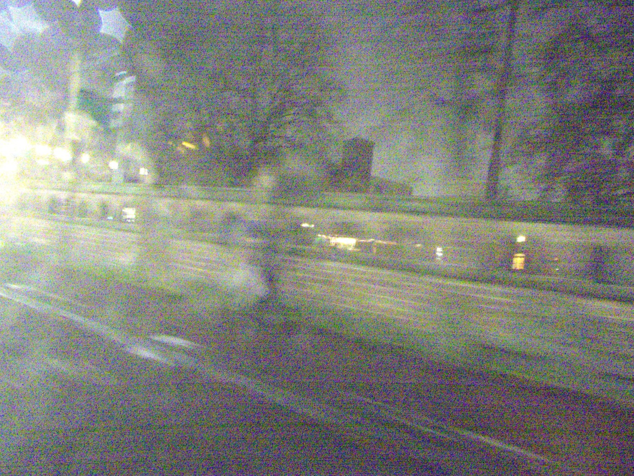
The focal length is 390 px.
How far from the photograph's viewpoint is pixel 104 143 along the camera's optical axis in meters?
10.3

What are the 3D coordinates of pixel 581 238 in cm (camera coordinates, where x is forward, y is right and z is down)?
(508, 333, 2)

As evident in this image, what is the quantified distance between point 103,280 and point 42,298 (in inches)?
84.9

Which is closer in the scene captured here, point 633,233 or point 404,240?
point 633,233

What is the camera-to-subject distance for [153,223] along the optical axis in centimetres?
898

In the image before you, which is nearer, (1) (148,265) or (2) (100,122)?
(1) (148,265)

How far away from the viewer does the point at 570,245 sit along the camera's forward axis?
5.12 m

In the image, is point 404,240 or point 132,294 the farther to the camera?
point 132,294

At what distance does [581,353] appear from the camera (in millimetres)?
4906

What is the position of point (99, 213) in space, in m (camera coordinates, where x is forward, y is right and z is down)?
(10.22, -5.80, -0.64)

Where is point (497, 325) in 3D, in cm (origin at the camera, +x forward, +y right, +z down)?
(539, 245, 114)

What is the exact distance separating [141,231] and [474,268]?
729 centimetres

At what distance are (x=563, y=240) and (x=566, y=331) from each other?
110 centimetres

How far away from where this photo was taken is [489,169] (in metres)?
5.57

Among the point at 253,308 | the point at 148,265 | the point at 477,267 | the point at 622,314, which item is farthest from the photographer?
the point at 148,265

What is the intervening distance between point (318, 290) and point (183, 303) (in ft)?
9.34

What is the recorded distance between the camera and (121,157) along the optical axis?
1078 cm

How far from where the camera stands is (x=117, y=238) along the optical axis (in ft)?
31.4

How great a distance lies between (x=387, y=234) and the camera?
6.27m

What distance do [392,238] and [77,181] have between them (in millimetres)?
9272

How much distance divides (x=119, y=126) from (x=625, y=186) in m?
23.2

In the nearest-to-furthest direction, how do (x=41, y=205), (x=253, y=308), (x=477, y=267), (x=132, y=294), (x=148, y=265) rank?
(x=477, y=267) < (x=253, y=308) < (x=132, y=294) < (x=148, y=265) < (x=41, y=205)

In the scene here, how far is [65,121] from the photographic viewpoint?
12.1m
